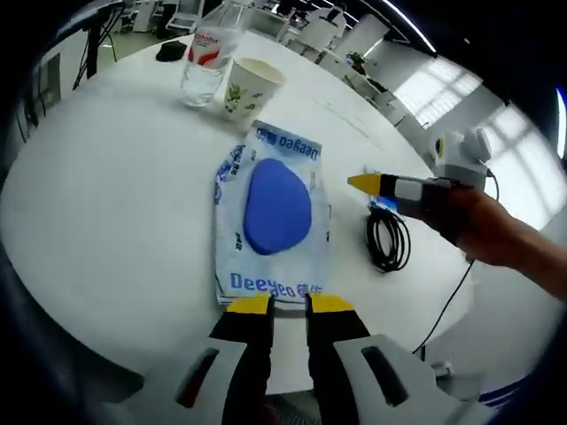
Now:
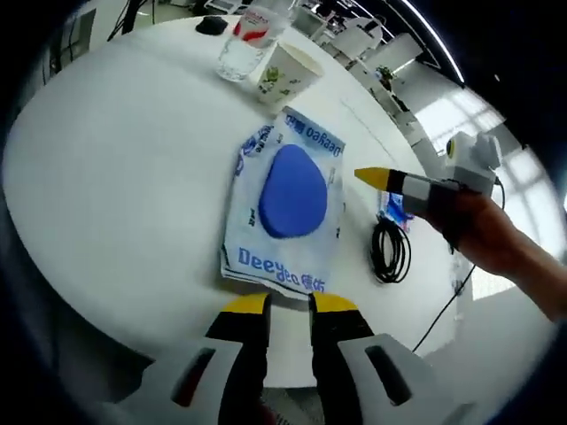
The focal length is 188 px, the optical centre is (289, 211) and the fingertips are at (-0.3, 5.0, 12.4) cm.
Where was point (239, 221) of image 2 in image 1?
[226, 248]
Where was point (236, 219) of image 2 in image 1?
[223, 246]
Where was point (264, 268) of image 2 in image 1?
[257, 288]
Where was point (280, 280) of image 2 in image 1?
[274, 296]
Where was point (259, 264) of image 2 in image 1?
[251, 285]
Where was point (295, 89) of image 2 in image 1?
[260, 102]
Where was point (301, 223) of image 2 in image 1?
[288, 236]
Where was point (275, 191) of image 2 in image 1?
[256, 210]
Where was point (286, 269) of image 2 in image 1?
[280, 283]
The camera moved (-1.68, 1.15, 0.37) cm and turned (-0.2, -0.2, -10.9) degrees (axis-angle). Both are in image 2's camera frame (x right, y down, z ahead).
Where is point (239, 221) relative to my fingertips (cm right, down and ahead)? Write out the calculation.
Match in image 1: (226, 248)
Lens distortion: too large to triangulate
Estimated depth: about 14.5 cm
Right of the camera = (x - centre x) * depth / focal length = (239 - 289) * 14.5 / 188 = -3.9 cm
Down from the camera = (y - centre y) * depth / focal length = (221 - 211) * 14.5 / 188 = 0.8 cm
Offset = (right, down, depth) - fingertips = (-3.9, 0.8, 14.5) - (-0.3, 5.0, 12.4) = (-3.6, -4.2, 2.1) cm
Between the fingers? no
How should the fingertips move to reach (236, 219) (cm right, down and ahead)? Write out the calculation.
Match in image 1: (223, 246)
Lens distortion: too large to triangulate
Estimated depth: about 14.4 cm
Right of the camera = (x - centre x) * depth / focal length = (236 - 289) * 14.4 / 188 = -4.1 cm
Down from the camera = (y - centre y) * depth / focal length = (219 - 211) * 14.4 / 188 = 0.6 cm
Offset = (right, down, depth) - fingertips = (-4.1, 0.6, 14.4) - (-0.3, 5.0, 12.4) = (-3.8, -4.4, 2.0) cm
Between the fingers? no
